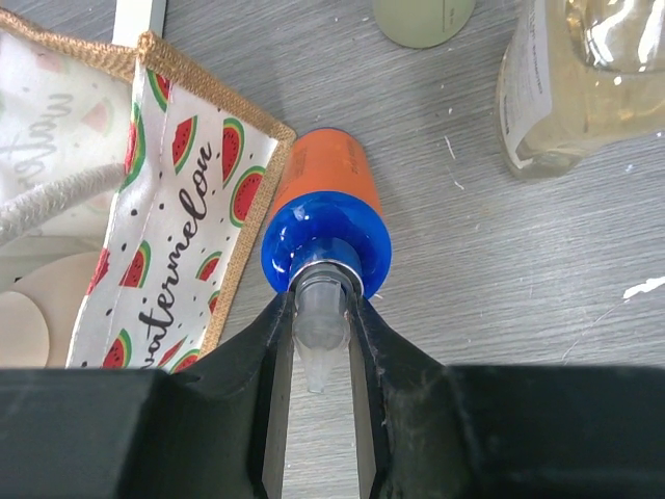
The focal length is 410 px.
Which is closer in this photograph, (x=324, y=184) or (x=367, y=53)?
(x=324, y=184)

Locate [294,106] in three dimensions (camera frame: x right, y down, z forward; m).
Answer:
(-0.024, -0.110, 0.304)

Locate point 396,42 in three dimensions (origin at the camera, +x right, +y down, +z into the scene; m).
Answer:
(0.048, -0.145, 0.278)

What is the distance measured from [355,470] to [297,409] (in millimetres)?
62

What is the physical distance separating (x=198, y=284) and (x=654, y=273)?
29.2cm

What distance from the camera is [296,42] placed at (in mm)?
302

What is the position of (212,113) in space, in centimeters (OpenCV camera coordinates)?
(-6.3, -7.7, 22.2)

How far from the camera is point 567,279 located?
0.853ft

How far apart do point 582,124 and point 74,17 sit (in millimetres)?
408

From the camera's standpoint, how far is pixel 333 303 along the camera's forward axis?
132mm

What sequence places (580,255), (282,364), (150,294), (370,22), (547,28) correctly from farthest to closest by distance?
(370,22), (580,255), (150,294), (547,28), (282,364)

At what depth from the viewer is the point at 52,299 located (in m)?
0.198

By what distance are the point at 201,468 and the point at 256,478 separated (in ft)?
0.085

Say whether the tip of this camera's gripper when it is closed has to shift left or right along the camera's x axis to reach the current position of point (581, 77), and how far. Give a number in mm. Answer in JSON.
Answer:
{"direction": "right", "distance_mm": 88}

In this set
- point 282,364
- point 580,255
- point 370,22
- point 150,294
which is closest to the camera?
point 282,364

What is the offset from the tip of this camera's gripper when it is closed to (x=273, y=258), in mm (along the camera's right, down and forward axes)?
(-20, -16, 20)

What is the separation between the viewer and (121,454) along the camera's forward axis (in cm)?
3.5

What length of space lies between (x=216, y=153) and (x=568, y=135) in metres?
0.182

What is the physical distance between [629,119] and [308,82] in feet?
0.713

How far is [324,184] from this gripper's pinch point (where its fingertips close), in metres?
0.053

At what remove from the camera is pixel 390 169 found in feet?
0.943

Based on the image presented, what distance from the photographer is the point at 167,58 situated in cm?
16.9

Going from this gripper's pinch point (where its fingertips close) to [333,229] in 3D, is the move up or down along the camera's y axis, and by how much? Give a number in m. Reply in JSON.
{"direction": "up", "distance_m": 0.028}

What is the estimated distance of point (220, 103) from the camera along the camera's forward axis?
0.730 ft

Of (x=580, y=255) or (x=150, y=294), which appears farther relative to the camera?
(x=580, y=255)

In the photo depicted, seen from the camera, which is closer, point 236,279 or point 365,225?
point 365,225

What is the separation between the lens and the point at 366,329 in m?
0.107
